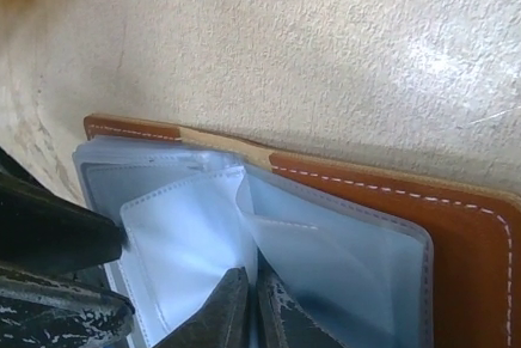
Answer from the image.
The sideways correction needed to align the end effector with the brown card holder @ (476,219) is 4.0 centimetres right.
